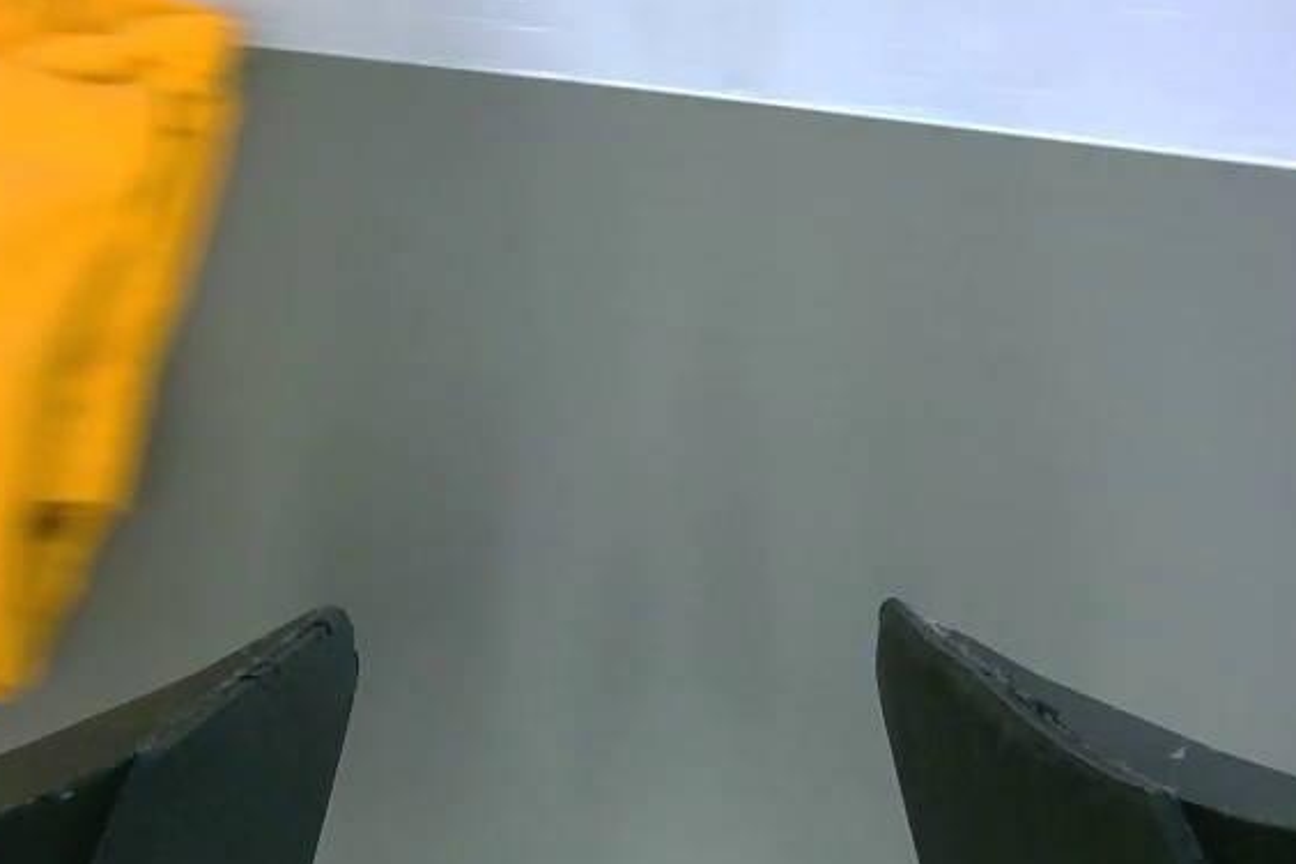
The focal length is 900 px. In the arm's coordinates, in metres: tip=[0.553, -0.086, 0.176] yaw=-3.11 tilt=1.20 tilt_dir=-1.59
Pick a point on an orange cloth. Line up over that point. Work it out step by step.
Orange cloth: pixel (49, 106)
Where the gripper would land: (553, 719)
Error right in the image: about -0.179 m
Error up in the image: about 0.198 m
Image right, in the arm's axes = (cos(yaw), sin(yaw)) = (cos(-3.11), sin(-3.11)) = (-1.000, -0.032)
Image up, in the arm's axes = (-sin(yaw), cos(yaw)) = (0.032, -1.000)
Move = error right * image right + error up * image up = -0.179 * (-1.000, -0.032) + 0.198 * (0.032, -1.000) = (0.185, -0.192) m
Goal = tip + move = (0.553, -0.086) + (0.185, -0.192) = (0.738, -0.278) m
Distance to move = sqrt(0.185^2 + (-0.192)^2) = 0.267 m
Lined up to begin with (within 0.02 m)? 0.267 >= 0.02, so no
